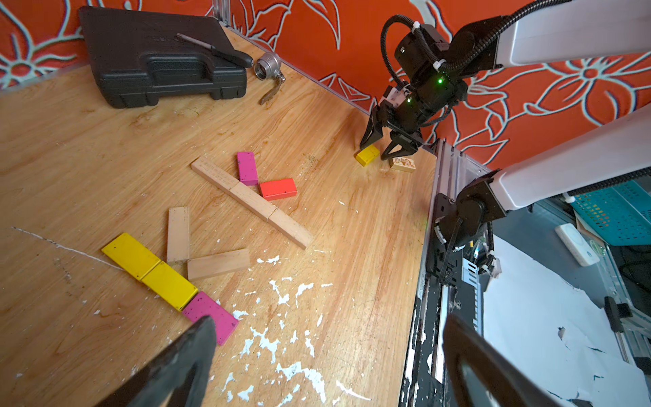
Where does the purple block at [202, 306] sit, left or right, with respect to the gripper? I'd say left.
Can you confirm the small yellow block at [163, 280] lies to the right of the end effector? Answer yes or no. No
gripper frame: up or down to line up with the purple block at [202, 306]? In the tool frame, pointing straight at the purple block at [202, 306] requires the gripper to move down.
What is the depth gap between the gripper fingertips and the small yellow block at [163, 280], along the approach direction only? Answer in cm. 14.2 centimetres more.
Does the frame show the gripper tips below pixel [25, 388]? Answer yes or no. No.
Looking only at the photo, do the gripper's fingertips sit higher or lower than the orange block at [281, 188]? The gripper's fingertips are lower in the photo.
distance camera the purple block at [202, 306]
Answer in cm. 27.6 centimetres.
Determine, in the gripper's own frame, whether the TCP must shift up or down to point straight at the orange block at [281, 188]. In the gripper's own frame, pointing straight at the orange block at [281, 188] requires the gripper to move down.
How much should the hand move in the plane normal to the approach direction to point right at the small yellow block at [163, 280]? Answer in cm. Move the gripper 20.2 centimetres to the left and 12.3 centimetres down.
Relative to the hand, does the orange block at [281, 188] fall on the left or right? Confirmed: left.
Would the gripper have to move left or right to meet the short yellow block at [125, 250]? That's left.
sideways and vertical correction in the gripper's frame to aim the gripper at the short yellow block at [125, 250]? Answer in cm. To line the gripper up with the short yellow block at [125, 250] in its own frame, it should move 25.2 centimetres to the left and 9.5 centimetres down.
